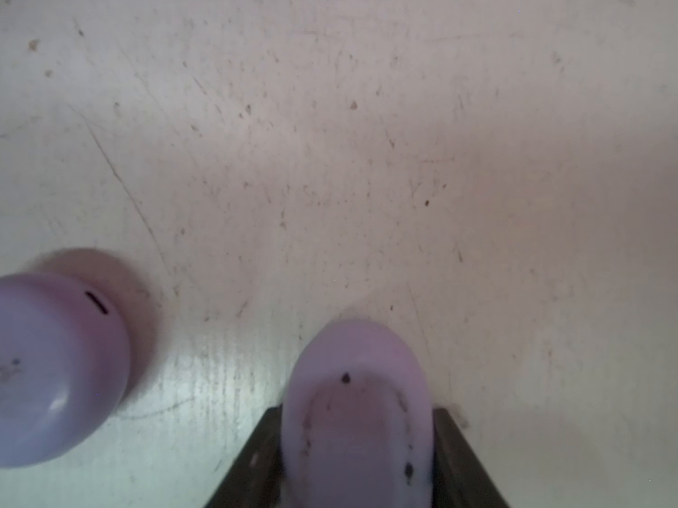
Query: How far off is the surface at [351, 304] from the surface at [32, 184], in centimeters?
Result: 10.8cm
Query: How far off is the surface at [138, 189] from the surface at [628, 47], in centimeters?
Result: 17.3cm
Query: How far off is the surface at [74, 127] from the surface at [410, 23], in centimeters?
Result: 11.4cm
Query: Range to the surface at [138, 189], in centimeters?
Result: 10.4cm
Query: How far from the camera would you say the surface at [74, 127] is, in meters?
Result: 0.105m
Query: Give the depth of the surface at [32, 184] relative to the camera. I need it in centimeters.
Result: 10.5cm
